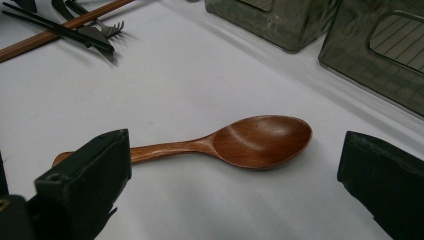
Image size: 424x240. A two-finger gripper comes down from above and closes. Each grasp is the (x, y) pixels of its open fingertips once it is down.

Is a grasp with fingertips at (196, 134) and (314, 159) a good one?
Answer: No

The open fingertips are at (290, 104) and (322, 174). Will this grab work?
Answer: No

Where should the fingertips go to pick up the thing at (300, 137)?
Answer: [[243, 104], [257, 203]]

